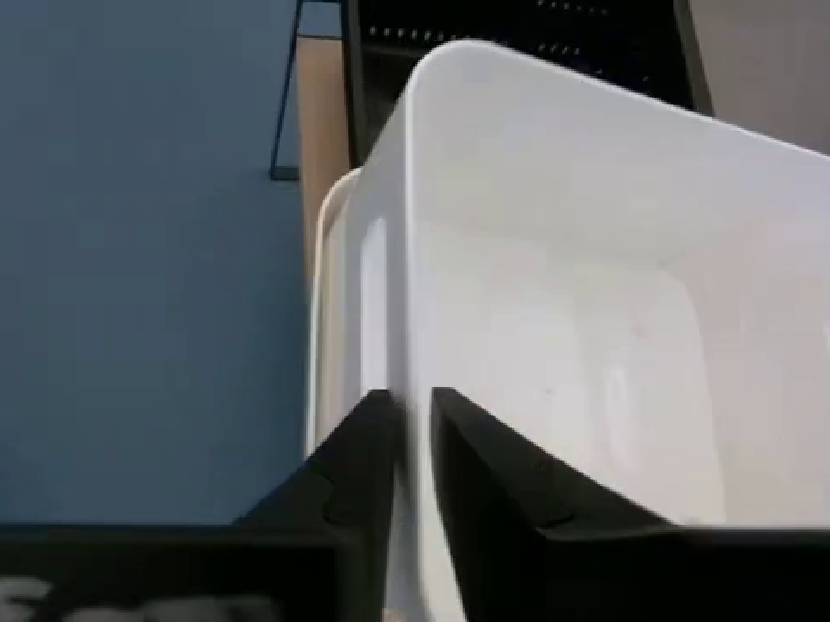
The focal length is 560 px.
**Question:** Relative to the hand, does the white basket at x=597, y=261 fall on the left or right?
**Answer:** Right

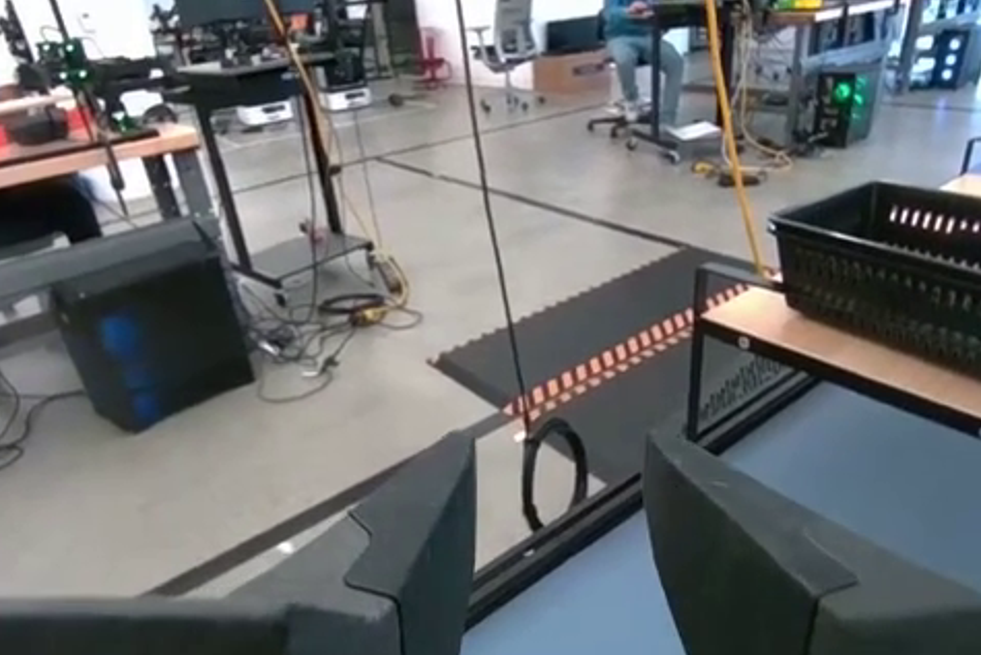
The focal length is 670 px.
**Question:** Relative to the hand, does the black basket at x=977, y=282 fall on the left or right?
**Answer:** Right

